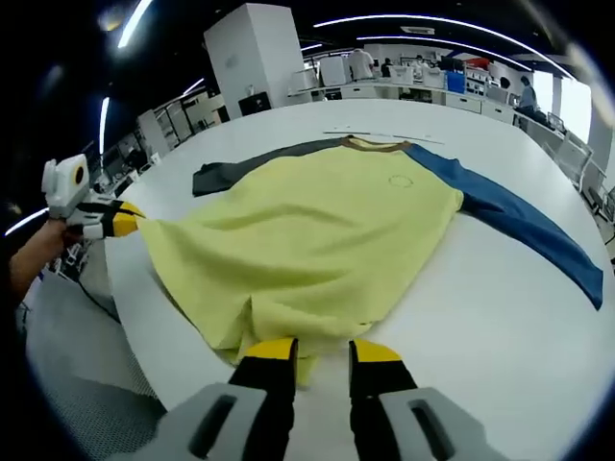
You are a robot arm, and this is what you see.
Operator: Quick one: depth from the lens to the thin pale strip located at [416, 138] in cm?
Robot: 35.3
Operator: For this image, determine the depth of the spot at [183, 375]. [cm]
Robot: 12.3
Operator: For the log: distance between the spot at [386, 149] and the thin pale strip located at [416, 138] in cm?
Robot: 10.9
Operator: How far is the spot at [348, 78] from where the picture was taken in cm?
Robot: 178.3
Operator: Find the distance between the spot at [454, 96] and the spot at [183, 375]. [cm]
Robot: 244.6
